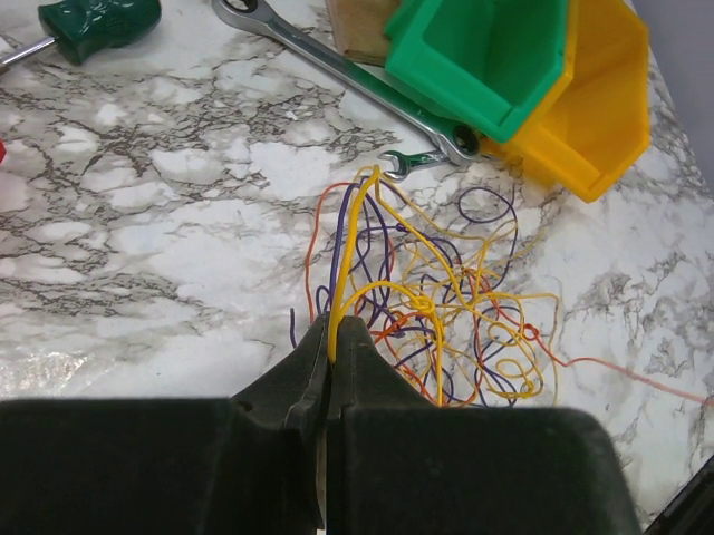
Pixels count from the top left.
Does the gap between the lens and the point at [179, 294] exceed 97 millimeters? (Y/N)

Y.

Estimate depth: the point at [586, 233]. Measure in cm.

45 centimeters.

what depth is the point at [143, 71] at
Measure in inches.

10 inches.

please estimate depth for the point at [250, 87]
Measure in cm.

29 centimeters.

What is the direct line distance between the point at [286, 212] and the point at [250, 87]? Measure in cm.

9 centimeters.

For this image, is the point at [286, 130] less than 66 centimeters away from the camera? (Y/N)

Y.

